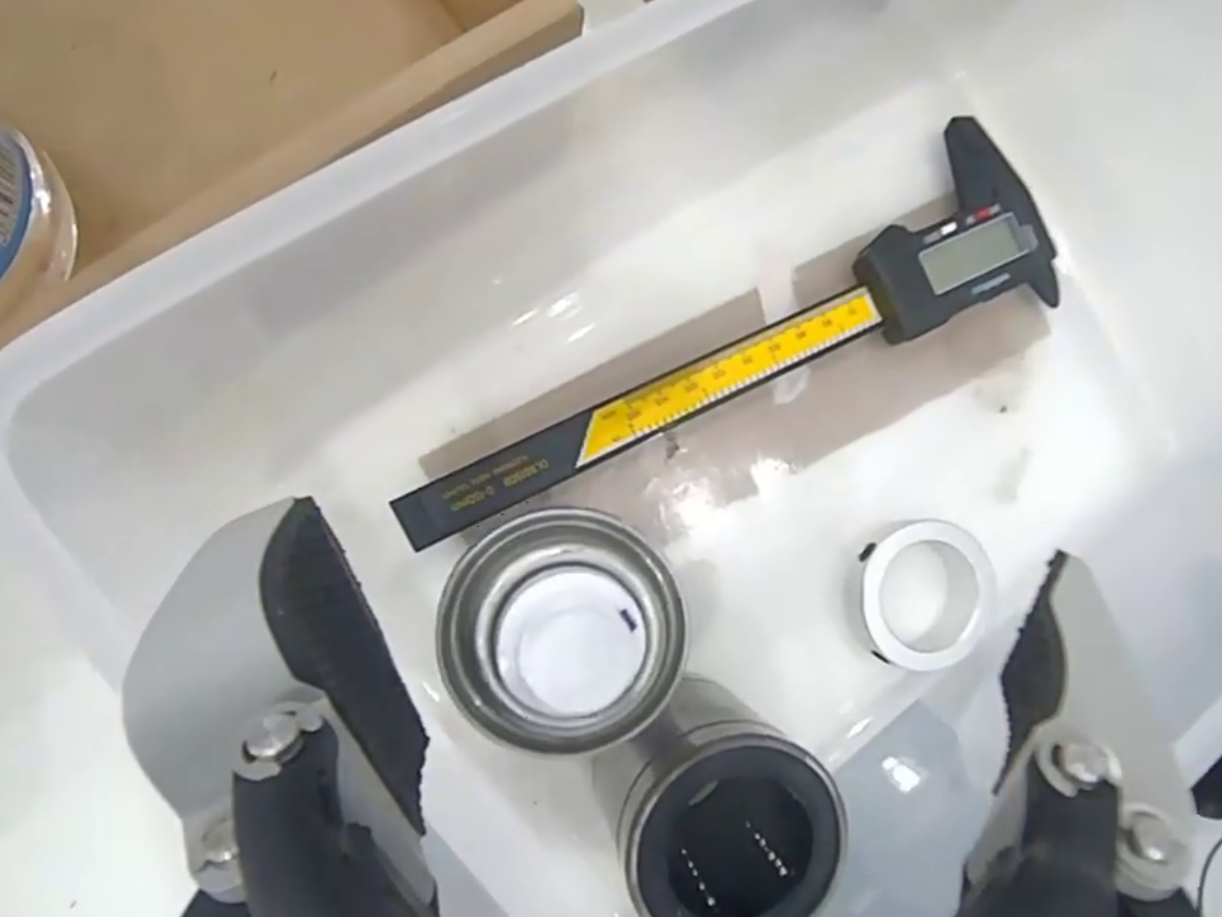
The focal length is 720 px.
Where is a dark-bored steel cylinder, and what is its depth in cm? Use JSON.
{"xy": [727, 839], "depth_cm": 15.7}
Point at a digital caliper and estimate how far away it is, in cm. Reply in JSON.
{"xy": [766, 356], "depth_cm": 22.4}
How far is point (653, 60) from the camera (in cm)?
13.3
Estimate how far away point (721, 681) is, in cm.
22.9
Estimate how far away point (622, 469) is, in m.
0.219
